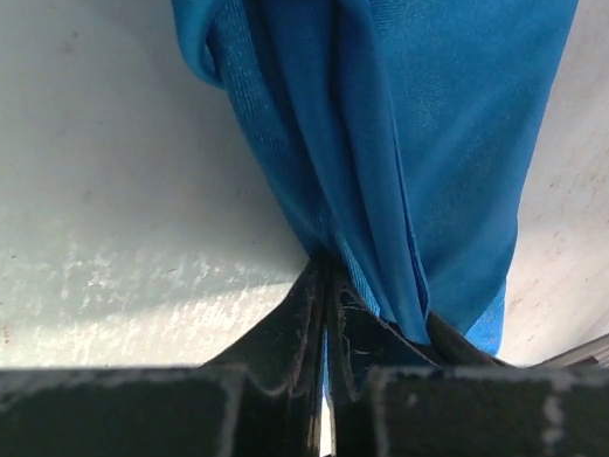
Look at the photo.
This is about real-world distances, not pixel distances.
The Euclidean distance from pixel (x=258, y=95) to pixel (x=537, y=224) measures 17.4 cm.
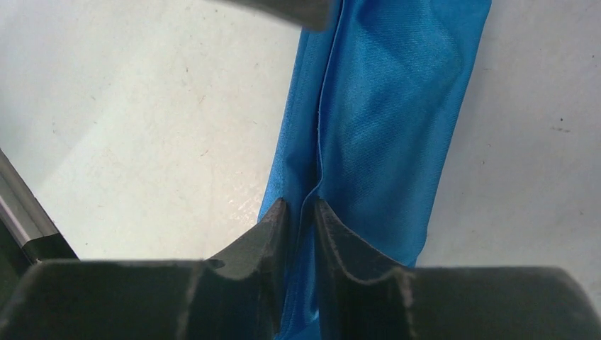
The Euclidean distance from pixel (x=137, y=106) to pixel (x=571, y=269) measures 24.2 cm.
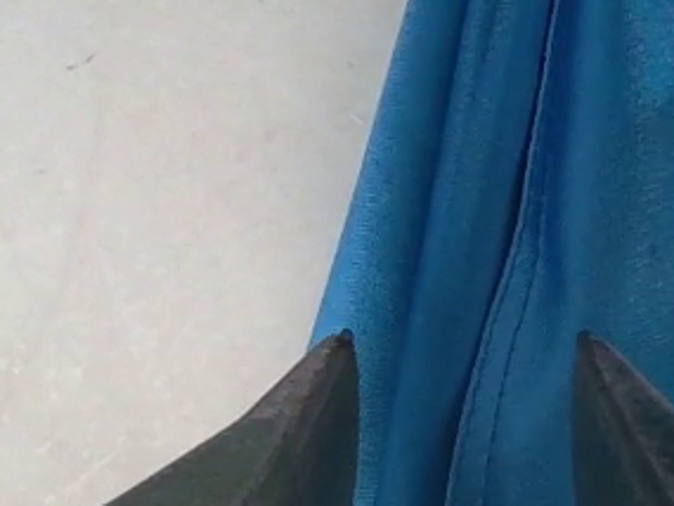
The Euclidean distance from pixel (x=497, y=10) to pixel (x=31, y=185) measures 9.4 cm.
